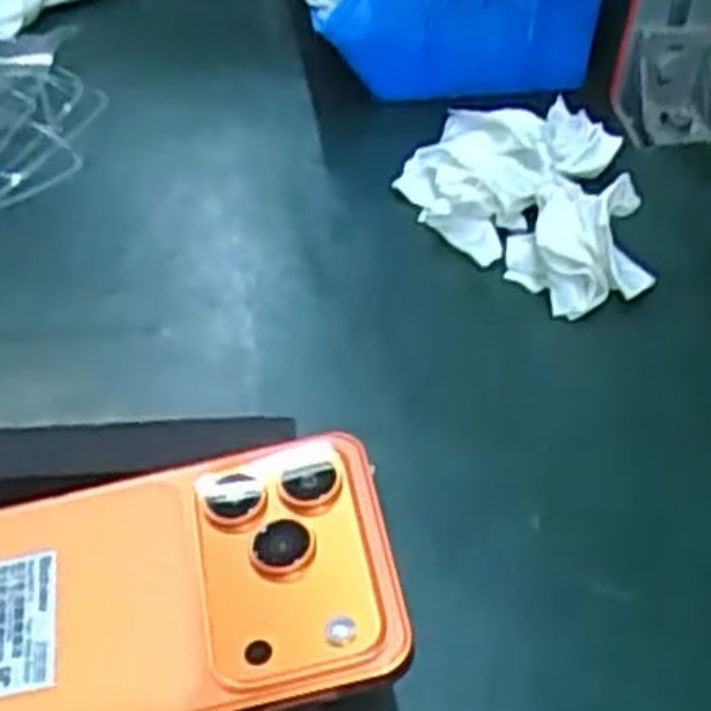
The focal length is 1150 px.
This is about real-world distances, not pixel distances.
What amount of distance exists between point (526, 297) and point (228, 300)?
0.111m

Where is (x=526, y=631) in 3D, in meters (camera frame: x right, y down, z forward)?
(0.050, 0.080, 0.333)

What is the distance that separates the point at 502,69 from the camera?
51.9 cm

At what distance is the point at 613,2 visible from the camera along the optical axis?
1.617ft

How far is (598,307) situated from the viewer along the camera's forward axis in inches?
16.57

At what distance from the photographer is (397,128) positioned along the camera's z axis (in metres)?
0.500

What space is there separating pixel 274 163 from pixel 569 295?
0.475ft

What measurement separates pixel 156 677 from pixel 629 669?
0.136 m

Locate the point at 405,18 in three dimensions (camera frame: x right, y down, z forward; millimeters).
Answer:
(21, -143, 485)

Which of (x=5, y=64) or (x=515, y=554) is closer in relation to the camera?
(x=515, y=554)

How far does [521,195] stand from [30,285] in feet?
0.625

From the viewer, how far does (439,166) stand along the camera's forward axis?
45.1cm

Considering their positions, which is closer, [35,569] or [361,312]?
[35,569]

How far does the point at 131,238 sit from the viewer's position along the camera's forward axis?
0.449 meters

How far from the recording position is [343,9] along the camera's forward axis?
1.554 feet

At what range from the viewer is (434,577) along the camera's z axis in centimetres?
34.7

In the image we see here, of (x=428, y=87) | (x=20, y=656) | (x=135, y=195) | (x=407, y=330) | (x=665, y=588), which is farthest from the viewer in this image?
(x=428, y=87)

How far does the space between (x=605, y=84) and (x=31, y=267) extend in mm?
272

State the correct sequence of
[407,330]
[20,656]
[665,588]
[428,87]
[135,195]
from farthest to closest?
[428,87], [135,195], [407,330], [665,588], [20,656]

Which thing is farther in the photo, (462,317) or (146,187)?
(146,187)

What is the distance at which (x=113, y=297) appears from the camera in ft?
1.404

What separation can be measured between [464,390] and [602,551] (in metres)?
0.075

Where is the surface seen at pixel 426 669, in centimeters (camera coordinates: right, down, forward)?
(2.0, 8.9, 32.5)
